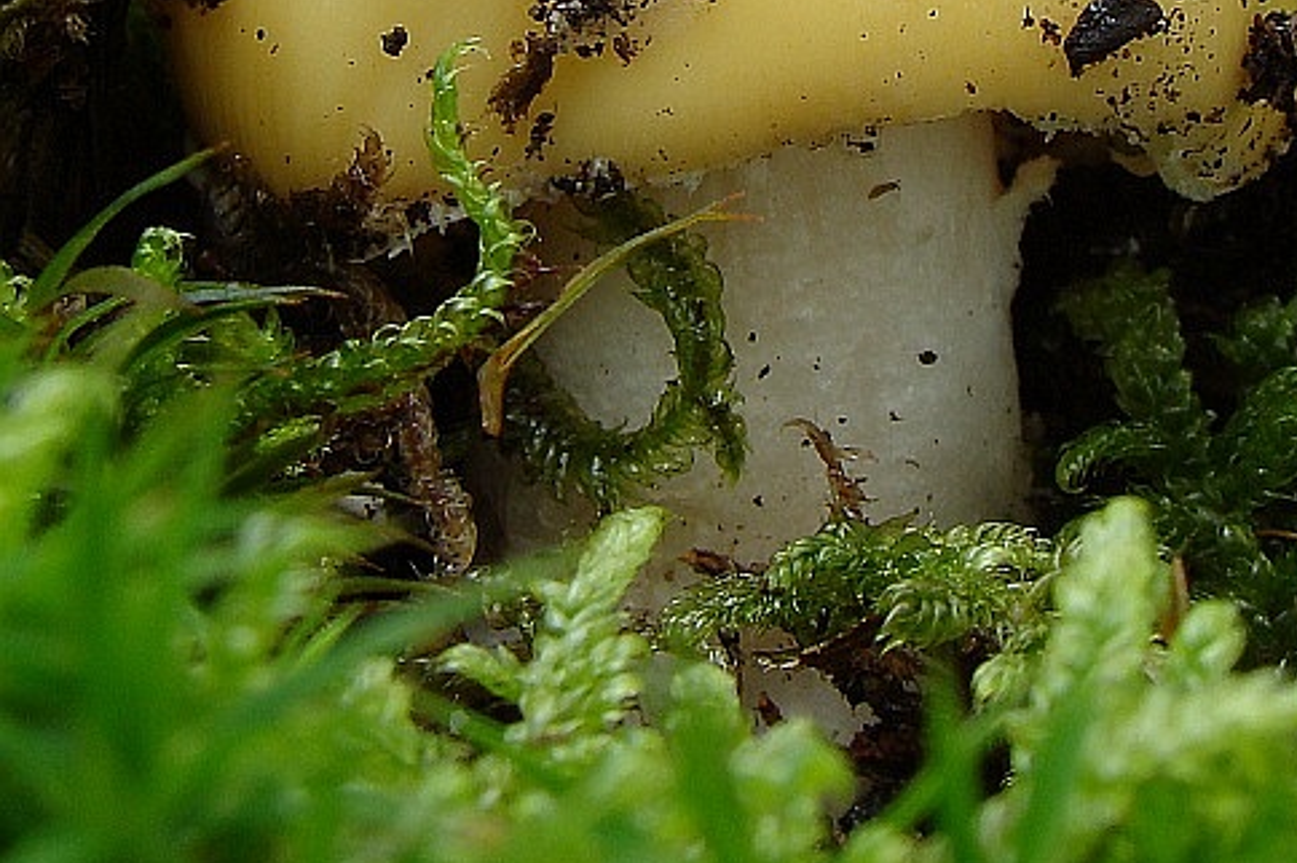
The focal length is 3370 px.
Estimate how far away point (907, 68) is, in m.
0.127
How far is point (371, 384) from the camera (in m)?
0.133
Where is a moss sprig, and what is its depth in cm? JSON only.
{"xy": [1239, 454], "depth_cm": 14.7}
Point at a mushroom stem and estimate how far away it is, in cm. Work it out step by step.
Position in the image: (837, 339)
Edge pixels: (515, 542), (1046, 178)
Size in pixels = sqrt((1046 - 515)**2 + (542 - 178)**2) = 644 px
Real size ~ 2.8 cm
Depth = focal length * real size / size in pixels = 3370 * 2.8 / 644 = 14.7 cm
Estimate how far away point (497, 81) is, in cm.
13.0
